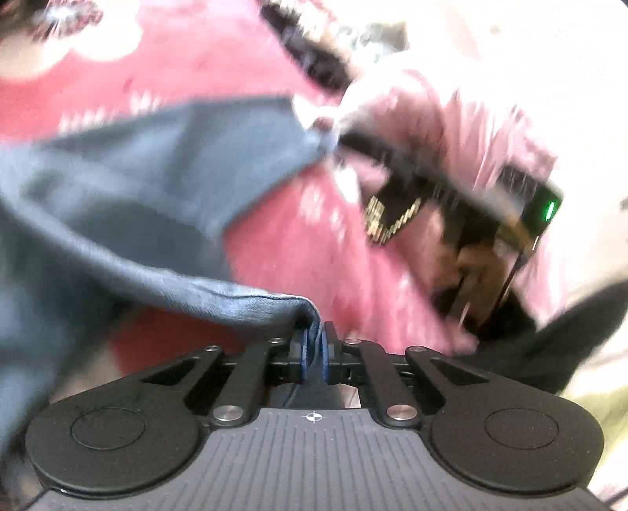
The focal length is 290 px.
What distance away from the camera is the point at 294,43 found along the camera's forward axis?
51.4 centimetres

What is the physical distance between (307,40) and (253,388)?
26.90 inches

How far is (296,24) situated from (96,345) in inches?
27.74

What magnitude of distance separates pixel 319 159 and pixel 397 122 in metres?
0.15

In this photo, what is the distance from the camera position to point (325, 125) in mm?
489

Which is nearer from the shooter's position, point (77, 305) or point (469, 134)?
point (77, 305)

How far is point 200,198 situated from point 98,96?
0.466 ft

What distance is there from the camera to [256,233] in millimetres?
272

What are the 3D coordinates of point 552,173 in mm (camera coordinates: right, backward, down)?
(877, -790, -315)

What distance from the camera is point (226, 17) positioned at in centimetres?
39.5

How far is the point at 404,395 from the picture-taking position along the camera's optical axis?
2.62 inches

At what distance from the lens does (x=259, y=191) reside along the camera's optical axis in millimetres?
283

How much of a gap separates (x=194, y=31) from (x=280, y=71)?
0.618ft

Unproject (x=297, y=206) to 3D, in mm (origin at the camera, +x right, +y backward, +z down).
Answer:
(-22, -336, -60)

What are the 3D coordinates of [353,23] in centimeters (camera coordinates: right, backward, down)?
(16.0, -94.4, -99.2)

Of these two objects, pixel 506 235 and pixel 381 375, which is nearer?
pixel 381 375

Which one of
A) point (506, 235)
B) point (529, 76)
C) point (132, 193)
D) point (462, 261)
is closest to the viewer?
point (132, 193)

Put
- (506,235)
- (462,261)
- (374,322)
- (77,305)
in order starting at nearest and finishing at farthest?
(77,305), (506,235), (462,261), (374,322)

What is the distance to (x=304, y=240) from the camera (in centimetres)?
32.4

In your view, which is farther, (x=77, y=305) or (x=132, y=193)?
(x=132, y=193)

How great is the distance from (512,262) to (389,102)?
0.31m

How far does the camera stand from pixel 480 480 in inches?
1.40

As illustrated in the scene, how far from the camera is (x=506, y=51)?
0.90m
